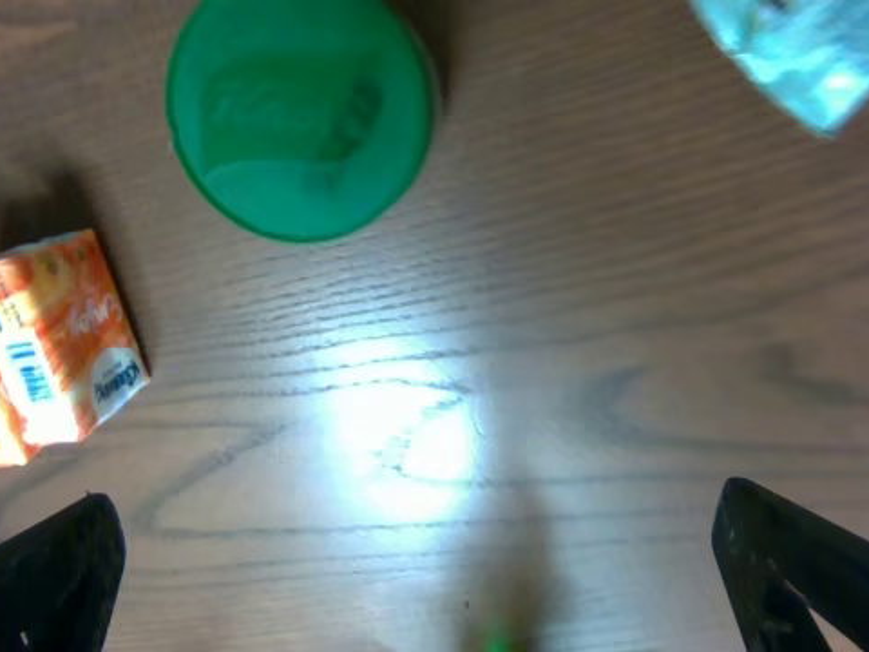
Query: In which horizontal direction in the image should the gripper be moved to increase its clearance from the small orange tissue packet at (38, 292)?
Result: Right
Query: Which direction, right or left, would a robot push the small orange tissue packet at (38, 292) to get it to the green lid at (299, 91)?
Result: Right
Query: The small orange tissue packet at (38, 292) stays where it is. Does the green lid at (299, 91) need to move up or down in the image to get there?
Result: Down
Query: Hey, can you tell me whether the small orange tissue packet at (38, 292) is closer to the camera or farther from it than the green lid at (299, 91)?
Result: Farther
